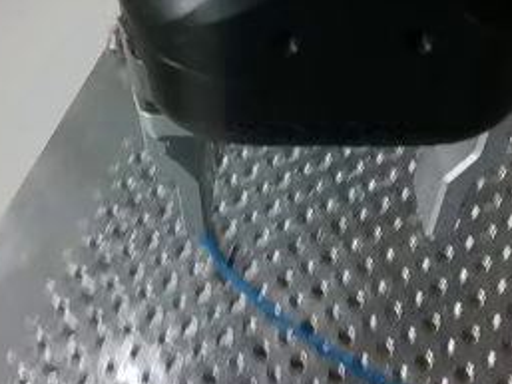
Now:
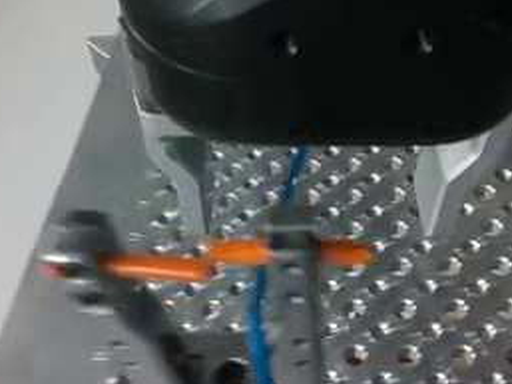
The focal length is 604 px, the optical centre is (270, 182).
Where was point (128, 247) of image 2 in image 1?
hidden
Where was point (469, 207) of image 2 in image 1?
hidden
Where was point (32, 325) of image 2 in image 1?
[85, 111]
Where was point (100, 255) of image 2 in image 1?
moved
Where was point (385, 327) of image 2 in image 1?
[306, 167]
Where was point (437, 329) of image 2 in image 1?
[337, 176]
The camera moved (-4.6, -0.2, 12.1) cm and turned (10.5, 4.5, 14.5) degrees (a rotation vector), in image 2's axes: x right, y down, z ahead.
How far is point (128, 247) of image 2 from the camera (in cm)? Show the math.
Same point in image 1: hidden, so can't triangulate
Depth ≈ 28.6 cm
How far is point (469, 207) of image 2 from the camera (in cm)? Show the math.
Same point in image 1: hidden, so can't triangulate
Depth ≈ 27.3 cm
